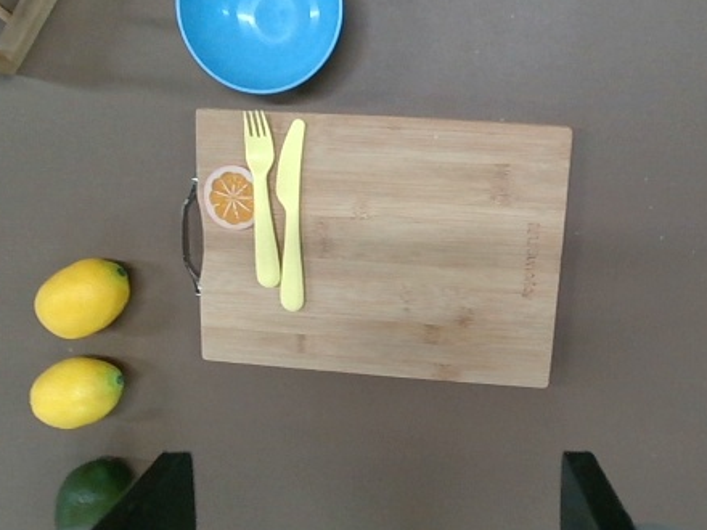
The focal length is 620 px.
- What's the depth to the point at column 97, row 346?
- around 65.3 cm
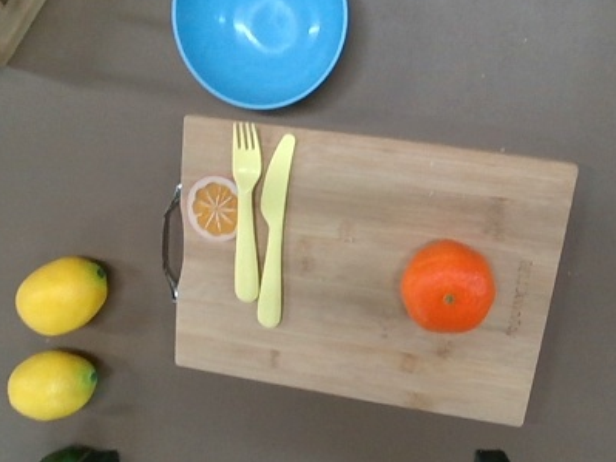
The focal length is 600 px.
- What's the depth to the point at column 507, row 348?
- around 51.1 cm
